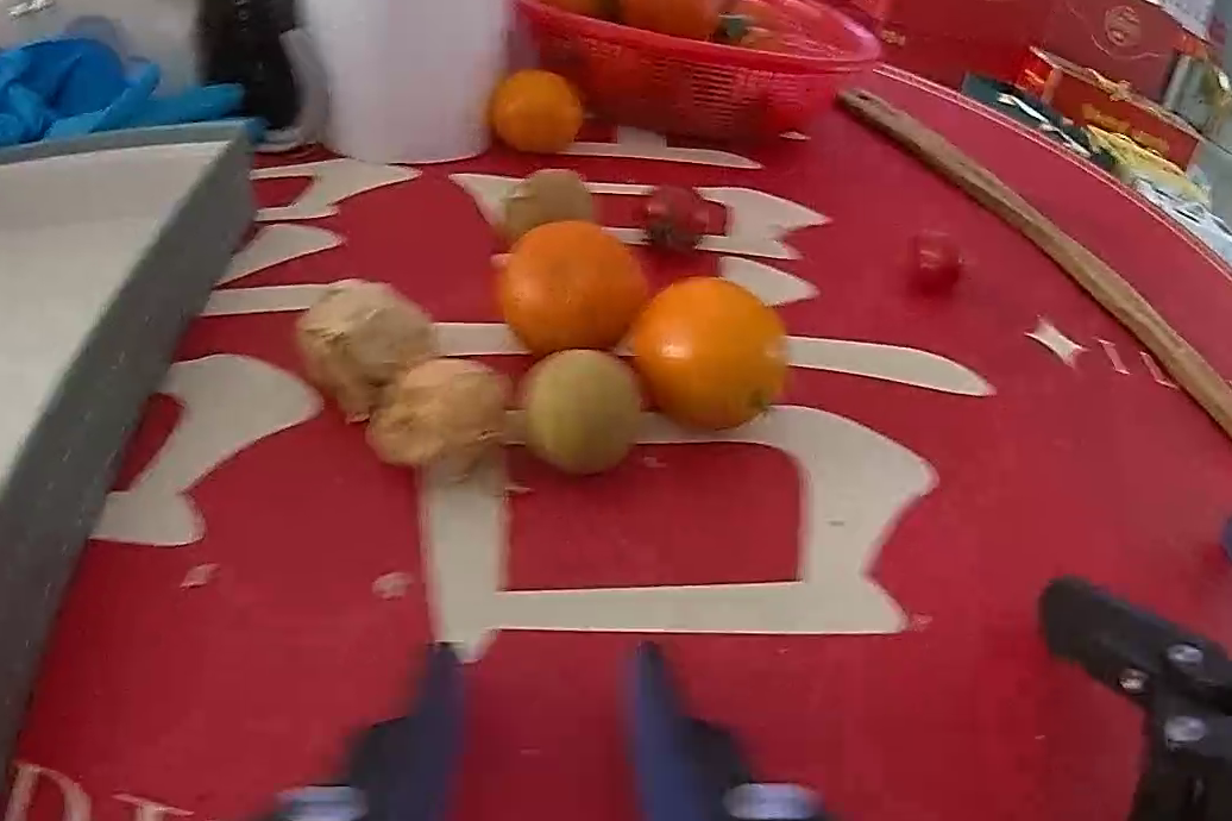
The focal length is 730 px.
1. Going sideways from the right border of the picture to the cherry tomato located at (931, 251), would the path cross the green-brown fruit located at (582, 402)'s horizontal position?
No.
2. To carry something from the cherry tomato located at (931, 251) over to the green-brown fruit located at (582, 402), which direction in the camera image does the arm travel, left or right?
Left.
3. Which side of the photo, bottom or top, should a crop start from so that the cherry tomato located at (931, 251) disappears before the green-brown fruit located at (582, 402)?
Top.
